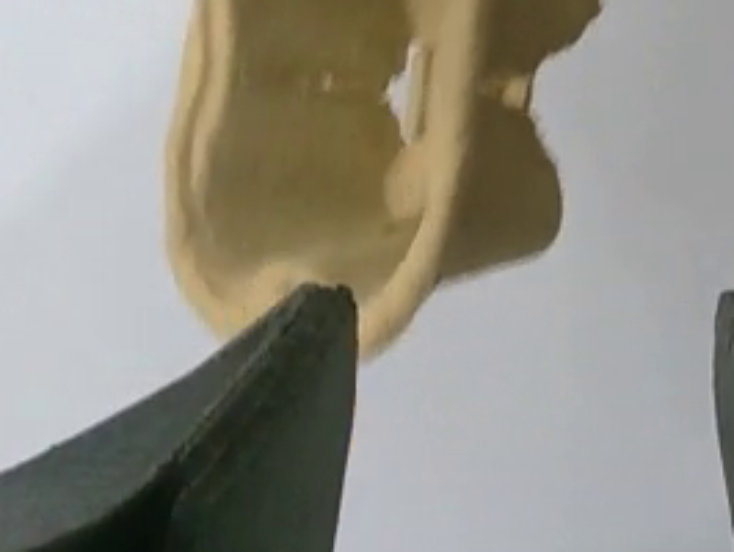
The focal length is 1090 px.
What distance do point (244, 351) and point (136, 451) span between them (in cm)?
2.9

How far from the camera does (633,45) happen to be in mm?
695

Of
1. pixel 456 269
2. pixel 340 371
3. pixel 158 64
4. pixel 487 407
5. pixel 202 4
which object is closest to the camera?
pixel 340 371

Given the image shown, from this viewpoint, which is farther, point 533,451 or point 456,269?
point 533,451

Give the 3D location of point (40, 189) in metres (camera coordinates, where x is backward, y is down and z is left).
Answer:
(-0.693, -0.054, 0.194)

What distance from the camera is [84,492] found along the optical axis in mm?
86

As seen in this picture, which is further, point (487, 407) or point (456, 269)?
point (487, 407)

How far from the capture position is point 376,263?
0.215 meters

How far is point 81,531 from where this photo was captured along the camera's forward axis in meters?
0.075

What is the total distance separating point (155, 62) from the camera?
679mm

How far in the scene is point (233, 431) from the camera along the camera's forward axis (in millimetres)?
99

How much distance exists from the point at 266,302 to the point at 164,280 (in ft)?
1.665

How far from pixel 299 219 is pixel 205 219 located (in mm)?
19

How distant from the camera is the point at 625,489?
77.0cm

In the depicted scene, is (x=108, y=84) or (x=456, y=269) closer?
(x=456, y=269)

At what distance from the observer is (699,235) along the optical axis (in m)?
0.731

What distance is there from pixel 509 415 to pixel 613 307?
0.337 ft

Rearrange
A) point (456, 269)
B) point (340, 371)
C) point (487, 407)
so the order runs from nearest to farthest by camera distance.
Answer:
1. point (340, 371)
2. point (456, 269)
3. point (487, 407)

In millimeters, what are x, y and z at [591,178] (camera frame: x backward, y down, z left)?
(-713, -65, -151)

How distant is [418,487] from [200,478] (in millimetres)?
678

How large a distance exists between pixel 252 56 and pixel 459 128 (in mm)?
81

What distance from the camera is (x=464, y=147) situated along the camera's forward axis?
165mm

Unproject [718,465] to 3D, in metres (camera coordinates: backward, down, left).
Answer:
(-0.774, 0.139, -0.256)
